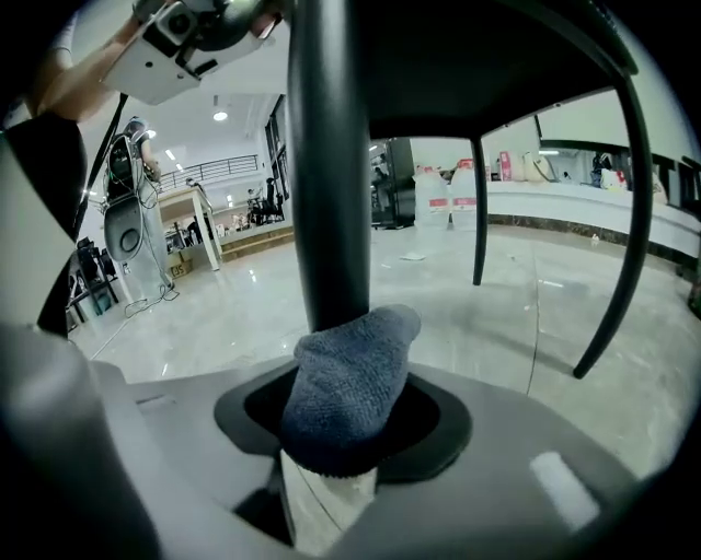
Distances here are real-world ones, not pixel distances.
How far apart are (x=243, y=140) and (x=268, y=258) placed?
28.318 ft

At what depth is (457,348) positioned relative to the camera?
0.218m

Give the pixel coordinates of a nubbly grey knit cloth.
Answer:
(348, 376)

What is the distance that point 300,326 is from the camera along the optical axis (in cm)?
36.8

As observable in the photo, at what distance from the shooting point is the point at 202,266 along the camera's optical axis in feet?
5.682

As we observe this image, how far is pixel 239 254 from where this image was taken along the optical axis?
61.57 inches

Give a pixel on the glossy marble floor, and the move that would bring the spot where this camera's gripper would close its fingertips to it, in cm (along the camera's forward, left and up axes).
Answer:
(482, 318), offset (15.3, -25.9, -2.7)

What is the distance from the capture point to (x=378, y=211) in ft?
5.406

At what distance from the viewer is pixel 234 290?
0.684 meters

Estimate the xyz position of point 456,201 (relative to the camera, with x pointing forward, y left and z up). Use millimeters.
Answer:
(1072, -814, 570)

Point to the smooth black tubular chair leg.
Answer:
(328, 164)

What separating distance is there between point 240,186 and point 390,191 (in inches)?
312.02

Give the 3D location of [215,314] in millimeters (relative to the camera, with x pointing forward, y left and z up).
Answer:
(492, 478, -136)

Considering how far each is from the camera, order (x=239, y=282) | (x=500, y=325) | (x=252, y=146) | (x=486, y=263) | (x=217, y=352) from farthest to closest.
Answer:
(x=252, y=146) > (x=239, y=282) > (x=486, y=263) > (x=217, y=352) > (x=500, y=325)

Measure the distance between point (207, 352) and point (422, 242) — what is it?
3.432 ft

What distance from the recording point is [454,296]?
349mm

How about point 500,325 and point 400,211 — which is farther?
point 400,211

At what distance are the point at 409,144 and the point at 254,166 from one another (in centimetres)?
801.8

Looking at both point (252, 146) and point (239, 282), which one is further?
point (252, 146)

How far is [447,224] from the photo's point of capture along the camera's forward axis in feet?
4.014
